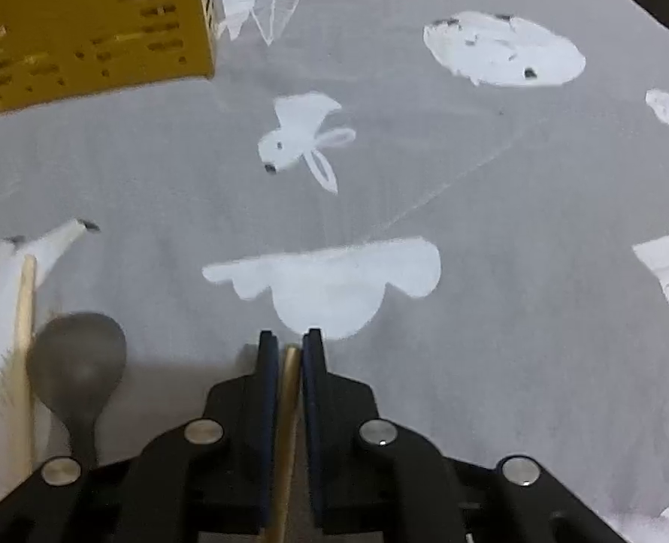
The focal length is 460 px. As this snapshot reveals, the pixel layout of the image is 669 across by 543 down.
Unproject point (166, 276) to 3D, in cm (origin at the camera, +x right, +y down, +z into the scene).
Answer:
(-5.9, 0.3, 15.5)

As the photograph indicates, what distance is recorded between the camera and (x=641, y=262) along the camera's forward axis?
16.2 cm

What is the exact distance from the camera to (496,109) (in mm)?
215

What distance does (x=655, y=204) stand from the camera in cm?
18.0

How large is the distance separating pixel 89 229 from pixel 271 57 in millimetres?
141

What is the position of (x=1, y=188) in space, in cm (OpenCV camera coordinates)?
(-16.0, -3.7, 17.9)

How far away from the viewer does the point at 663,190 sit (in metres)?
0.186

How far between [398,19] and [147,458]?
0.283 m

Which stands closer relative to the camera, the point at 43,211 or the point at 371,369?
the point at 371,369

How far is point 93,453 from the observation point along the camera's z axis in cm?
11.8

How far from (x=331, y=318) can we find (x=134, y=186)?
0.333 ft

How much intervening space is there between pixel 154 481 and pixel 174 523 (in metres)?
0.010

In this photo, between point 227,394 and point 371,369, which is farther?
point 371,369

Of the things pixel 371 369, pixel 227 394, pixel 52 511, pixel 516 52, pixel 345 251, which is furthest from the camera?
pixel 516 52

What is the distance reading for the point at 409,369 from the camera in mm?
139

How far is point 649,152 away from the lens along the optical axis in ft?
0.661

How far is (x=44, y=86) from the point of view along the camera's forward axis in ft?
0.697

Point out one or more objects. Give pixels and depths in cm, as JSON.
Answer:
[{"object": "grey spoon", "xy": [80, 375], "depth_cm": 13.1}]
